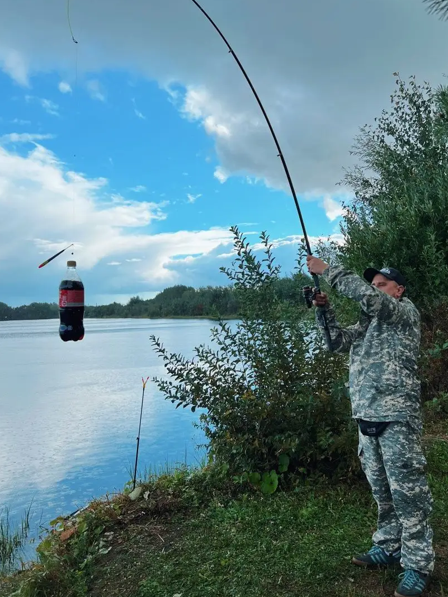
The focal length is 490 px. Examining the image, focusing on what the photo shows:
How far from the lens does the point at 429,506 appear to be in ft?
9.74

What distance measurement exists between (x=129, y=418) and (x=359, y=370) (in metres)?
10.3

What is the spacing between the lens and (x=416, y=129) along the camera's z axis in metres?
12.0

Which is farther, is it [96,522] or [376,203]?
[376,203]

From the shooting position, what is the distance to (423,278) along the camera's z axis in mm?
8858

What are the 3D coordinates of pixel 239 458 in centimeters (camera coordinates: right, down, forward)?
(16, 166, 510)

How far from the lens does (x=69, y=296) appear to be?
14.5ft

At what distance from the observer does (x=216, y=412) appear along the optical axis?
5.18m

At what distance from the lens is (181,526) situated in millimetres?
4394

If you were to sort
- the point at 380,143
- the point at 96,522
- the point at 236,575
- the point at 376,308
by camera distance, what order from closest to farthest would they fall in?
the point at 376,308 < the point at 236,575 < the point at 96,522 < the point at 380,143

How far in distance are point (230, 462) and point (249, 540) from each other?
1.29 m

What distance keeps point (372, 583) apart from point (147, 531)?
199cm

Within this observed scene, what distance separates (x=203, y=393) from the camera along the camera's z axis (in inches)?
210

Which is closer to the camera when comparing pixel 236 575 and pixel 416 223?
pixel 236 575

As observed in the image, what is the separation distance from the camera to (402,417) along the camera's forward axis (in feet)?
9.64

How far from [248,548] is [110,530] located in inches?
52.0

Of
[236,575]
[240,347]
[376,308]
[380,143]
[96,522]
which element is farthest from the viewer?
[380,143]

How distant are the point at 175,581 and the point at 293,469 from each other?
203cm

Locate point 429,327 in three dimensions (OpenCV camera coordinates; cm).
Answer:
(366, 52, 859)

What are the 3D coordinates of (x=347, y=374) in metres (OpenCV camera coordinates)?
(1.35, 0.84, 5.33)

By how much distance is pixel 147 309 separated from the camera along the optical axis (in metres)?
23.8

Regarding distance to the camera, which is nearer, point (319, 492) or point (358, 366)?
point (358, 366)

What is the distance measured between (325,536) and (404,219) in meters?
6.26
